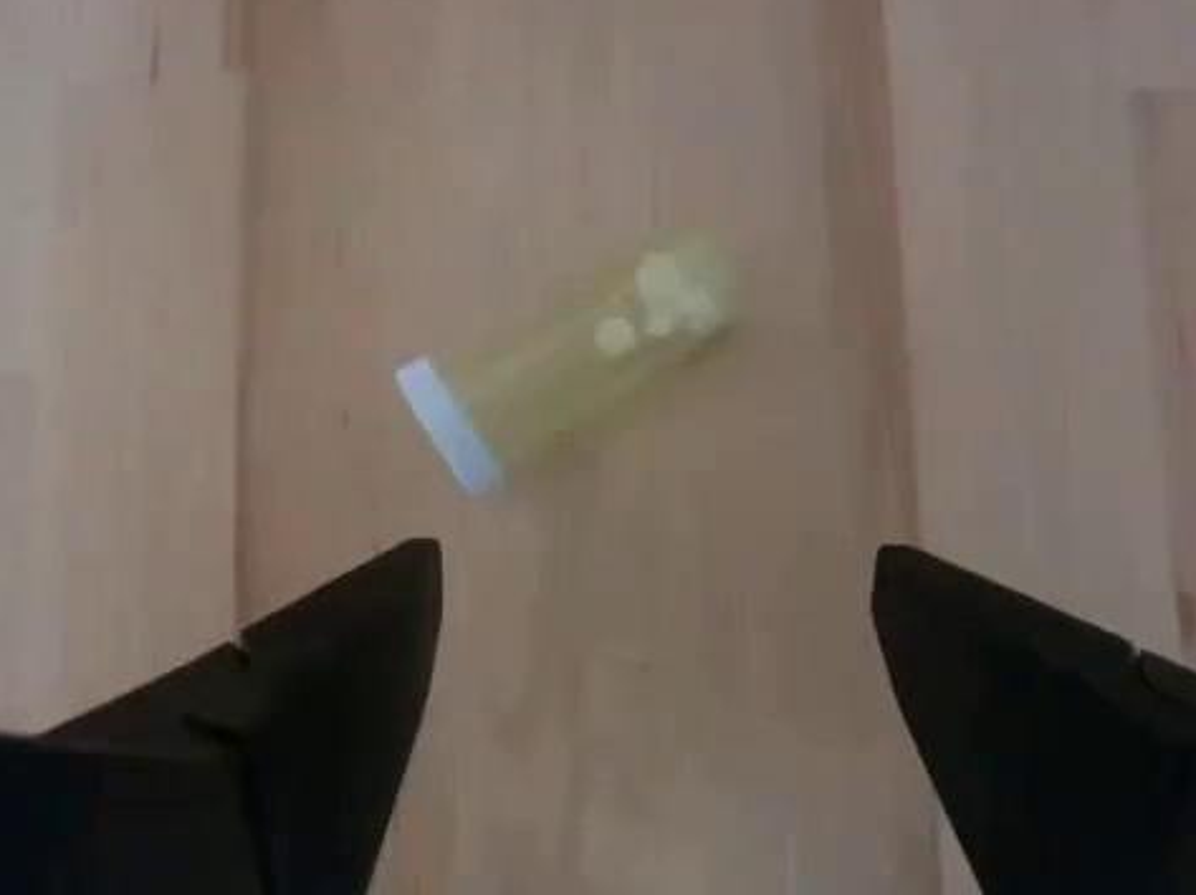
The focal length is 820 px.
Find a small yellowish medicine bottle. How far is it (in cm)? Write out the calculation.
Pixel: (572, 365)
Opposite edges: (428, 436), (728, 297)
Span in pixels = √((728 − 428)² + (436 − 297)²) = 331 px
Real span ≈ 6.6 cm
Distance from the camera = focal length × real span ÷ span in pixels = 820 × 6.6 ÷ 331 = 16.4 cm
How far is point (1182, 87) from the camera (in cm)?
16.0
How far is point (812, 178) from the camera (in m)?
0.165
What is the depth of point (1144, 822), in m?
0.062
